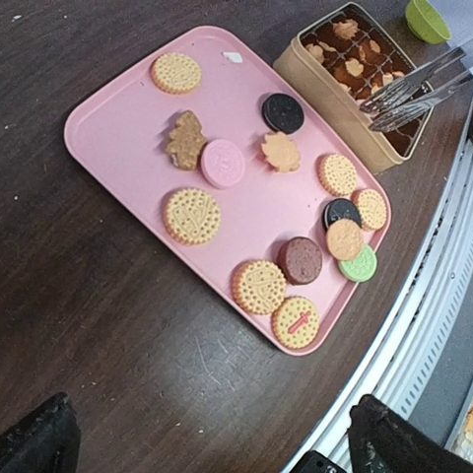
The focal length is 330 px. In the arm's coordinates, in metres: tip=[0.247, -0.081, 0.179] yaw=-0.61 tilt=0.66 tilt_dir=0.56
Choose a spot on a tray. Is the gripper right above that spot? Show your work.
Tray: pixel (115, 133)
Where the gripper would land: (152, 347)
Error right in the picture ≈ -0.040 m
Error up in the picture ≈ 0.179 m
Picture right, in the arm's axes = (cos(yaw), sin(yaw)) = (cos(-0.61), sin(-0.61)) = (0.820, -0.573)
Picture up, in the arm's axes = (-sin(yaw), cos(yaw)) = (0.573, 0.820)
Move = error right * picture right + error up * picture up = -0.040 * (0.820, -0.573) + 0.179 * (0.573, 0.820) = (0.070, 0.170) m
New position = tip + move = (0.247, -0.081) + (0.070, 0.170) = (0.317, 0.089) m
Length of the move = sqrt(0.070^2 + 0.170^2) = 0.184 m
Lined up (within 0.02 m)? 0.184 >= 0.02, so no
